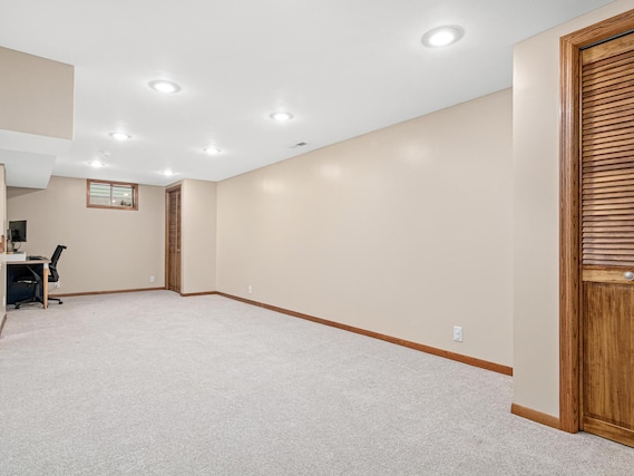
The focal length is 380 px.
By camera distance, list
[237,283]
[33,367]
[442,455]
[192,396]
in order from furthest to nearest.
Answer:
[237,283] > [33,367] > [192,396] > [442,455]

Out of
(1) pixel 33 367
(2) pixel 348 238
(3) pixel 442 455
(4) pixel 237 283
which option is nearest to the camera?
(3) pixel 442 455

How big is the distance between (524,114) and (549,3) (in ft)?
1.99

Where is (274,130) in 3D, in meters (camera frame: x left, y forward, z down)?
(0.49, 4.39, -1.23)

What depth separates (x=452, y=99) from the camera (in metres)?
3.47

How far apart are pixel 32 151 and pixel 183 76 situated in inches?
64.8

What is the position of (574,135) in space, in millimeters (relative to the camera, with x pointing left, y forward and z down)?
(-1488, 2257, -593)

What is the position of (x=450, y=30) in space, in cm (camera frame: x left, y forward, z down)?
(-81, 234, -125)

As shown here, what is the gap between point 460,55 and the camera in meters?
2.65

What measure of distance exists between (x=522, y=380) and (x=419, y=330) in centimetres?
148

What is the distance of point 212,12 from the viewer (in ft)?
7.01

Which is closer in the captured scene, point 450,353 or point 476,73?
point 476,73

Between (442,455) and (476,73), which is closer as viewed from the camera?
(442,455)

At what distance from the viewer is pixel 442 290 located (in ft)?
12.1

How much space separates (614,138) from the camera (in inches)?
84.9

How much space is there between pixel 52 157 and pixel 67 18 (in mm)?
2679

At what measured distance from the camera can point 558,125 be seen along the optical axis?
2307 mm

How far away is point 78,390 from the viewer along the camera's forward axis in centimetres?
275

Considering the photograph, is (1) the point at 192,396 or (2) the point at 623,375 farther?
(1) the point at 192,396

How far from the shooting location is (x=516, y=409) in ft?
8.03

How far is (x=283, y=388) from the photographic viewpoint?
9.31 ft

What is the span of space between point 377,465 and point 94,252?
7519 millimetres

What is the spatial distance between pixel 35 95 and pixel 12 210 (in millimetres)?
5420
